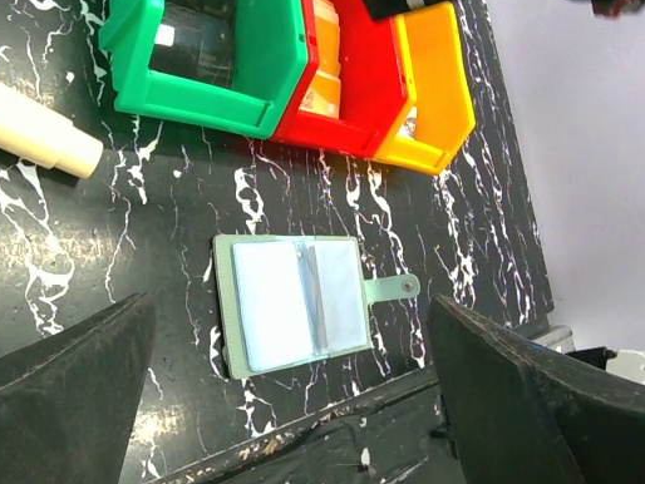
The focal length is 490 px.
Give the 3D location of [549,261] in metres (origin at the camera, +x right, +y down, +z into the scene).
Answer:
(0.362, 0.031, 0.801)

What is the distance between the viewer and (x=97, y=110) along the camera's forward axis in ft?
1.022

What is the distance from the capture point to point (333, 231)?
1.483ft

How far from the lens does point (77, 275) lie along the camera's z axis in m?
0.283

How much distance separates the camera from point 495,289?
0.653 meters

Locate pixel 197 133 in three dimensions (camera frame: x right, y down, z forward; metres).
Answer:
(-0.094, -0.081, 0.365)

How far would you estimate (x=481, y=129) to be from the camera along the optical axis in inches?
28.20

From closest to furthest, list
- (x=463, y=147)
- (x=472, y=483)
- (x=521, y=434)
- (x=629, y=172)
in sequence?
(x=521, y=434) → (x=472, y=483) → (x=463, y=147) → (x=629, y=172)

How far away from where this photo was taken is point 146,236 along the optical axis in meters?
0.320

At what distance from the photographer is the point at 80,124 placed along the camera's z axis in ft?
0.991

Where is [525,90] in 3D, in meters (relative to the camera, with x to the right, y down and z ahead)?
(0.329, -0.245, 0.814)

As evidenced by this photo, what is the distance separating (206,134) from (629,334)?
68.9 cm

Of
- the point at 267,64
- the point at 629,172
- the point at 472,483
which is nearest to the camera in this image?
the point at 472,483

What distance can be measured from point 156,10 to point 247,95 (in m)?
0.117

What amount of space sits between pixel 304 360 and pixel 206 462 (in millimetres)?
107

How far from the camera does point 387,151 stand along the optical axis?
1.524 ft

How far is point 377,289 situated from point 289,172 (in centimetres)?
13.6

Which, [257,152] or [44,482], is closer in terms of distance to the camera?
[44,482]

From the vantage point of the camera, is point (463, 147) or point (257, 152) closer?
point (257, 152)

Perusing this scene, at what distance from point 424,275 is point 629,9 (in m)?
0.341

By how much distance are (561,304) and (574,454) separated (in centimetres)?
80.1

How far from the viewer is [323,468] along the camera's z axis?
1.292 feet

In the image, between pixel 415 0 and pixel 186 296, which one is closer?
pixel 415 0
